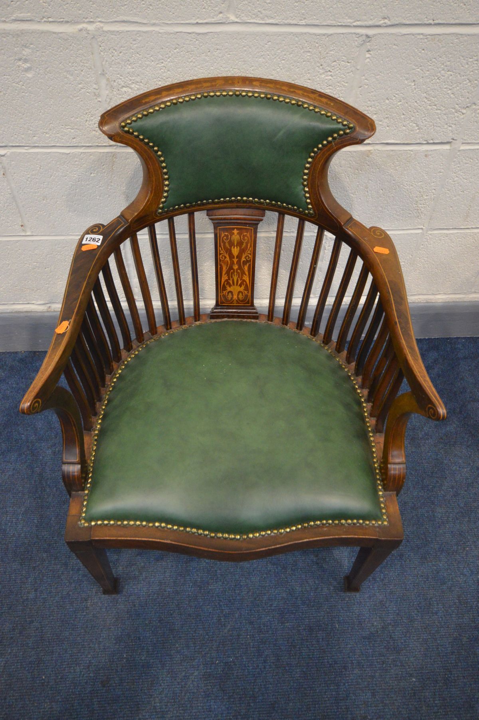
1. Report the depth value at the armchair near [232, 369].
The armchair near [232, 369] sits about 121.4 centimeters away.
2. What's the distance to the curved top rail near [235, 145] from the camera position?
Looks like 111.6 centimeters.
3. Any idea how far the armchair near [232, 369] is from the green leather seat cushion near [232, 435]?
About 13.7 centimeters.
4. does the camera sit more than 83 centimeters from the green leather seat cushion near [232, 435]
yes
